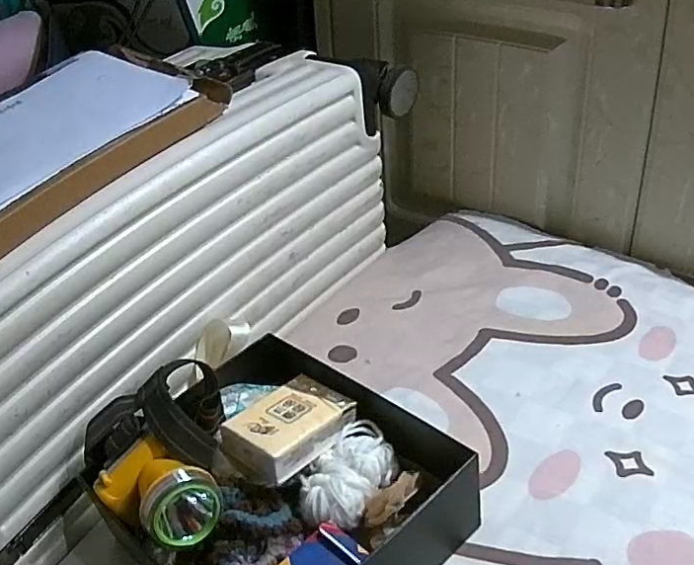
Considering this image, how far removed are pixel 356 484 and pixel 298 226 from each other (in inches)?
10.19

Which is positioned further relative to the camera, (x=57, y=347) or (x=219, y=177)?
(x=219, y=177)

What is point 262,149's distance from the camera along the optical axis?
1.853 feet

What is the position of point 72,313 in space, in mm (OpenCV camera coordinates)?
(-182, 14, 463)

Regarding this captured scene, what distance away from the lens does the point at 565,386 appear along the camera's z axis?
545 millimetres

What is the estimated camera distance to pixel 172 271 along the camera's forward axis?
1.732ft

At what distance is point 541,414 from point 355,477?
0.532 ft

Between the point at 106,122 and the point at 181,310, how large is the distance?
0.152 metres

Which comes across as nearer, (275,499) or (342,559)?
(342,559)

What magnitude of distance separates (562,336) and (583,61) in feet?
0.832

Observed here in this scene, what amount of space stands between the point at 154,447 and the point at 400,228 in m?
0.453

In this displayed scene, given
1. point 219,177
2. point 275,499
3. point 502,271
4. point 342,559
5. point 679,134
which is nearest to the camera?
point 342,559

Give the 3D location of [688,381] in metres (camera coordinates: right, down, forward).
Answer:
(0.270, 0.073, 0.535)

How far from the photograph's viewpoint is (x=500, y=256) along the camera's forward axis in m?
0.698

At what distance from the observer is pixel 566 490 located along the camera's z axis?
464 mm

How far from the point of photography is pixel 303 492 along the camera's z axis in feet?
1.491

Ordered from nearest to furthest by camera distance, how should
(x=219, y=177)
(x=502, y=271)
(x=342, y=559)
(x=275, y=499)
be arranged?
(x=342, y=559), (x=275, y=499), (x=219, y=177), (x=502, y=271)

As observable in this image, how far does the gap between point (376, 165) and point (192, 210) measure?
223 millimetres

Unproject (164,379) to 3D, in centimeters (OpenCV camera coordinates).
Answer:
(-11.6, 5.7, 45.0)

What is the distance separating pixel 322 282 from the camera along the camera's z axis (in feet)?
2.236

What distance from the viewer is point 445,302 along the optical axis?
2.131 ft

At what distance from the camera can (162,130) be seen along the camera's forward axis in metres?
0.514

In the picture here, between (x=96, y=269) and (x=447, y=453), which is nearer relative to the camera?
(x=447, y=453)
